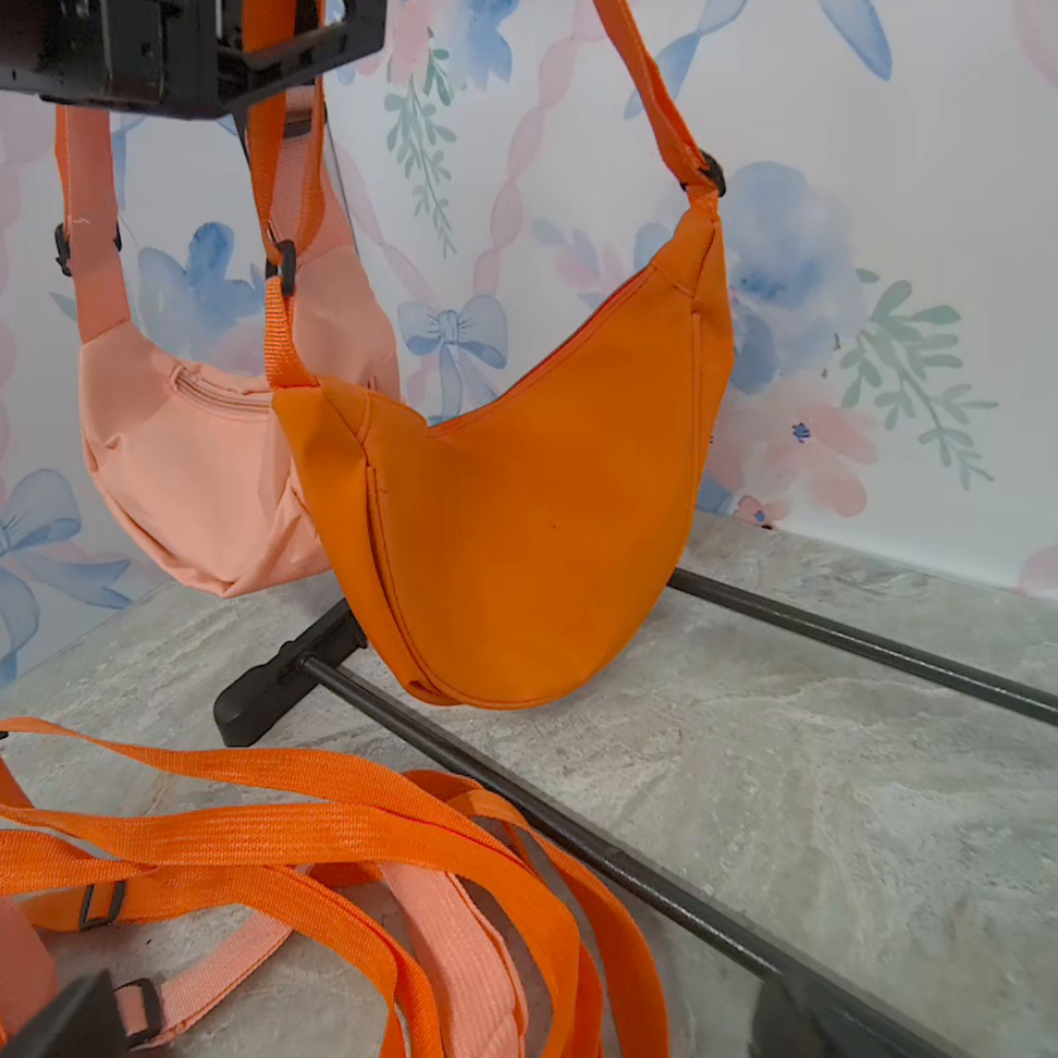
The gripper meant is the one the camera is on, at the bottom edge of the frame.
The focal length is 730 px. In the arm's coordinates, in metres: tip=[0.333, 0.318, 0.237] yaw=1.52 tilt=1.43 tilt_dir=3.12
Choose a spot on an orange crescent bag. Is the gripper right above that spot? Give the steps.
Orange crescent bag: at (499, 526)
Where the gripper would land: below the picture
Gap right in the picture: about 0.005 m
Gap up in the picture: about 0.280 m
Picture right, in the arm's axes = (cos(yaw), sin(yaw)) = (cos(1.52), sin(1.52)) = (0.051, 0.999)
Picture up, in the arm's axes = (-sin(yaw), cos(yaw)) = (-0.999, 0.051)
Move = gap right * picture right + gap up * picture up = 0.005 * (0.051, 0.999) + 0.280 * (-0.999, 0.051) = (-0.279, 0.019) m
Target = tip + move = (0.333, 0.318) + (-0.279, 0.019) = (0.054, 0.337) m
Length of the move = sqrt((-0.279)^2 + 0.019^2) = 0.280 m
Lined up (within 0.02 m)? 0.280 >= 0.02, so no
